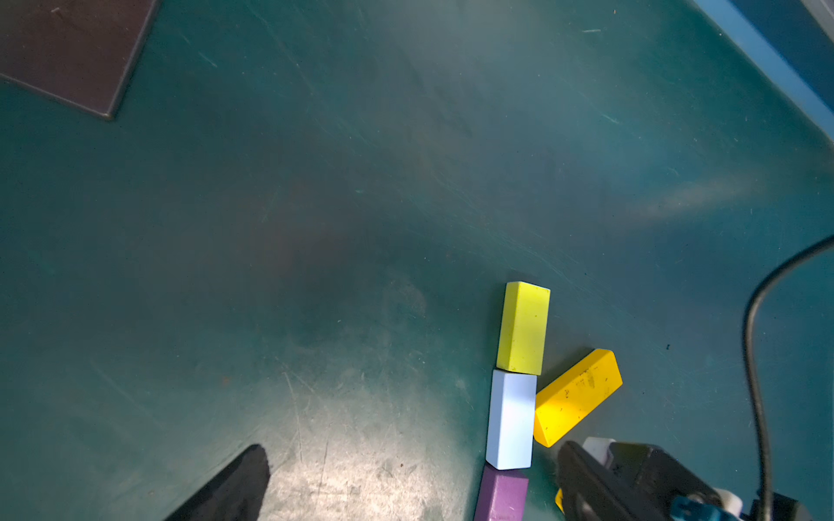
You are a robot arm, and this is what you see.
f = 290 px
Measured side to side, is the light-blue block at (x=514, y=386) larger than 0.6 inches? (Y/N)
Y.
Planning a pinch grasp: is the slanted orange-yellow block at (x=580, y=389) narrower than the 0.68 inches finger gap? (Y/N)
N.
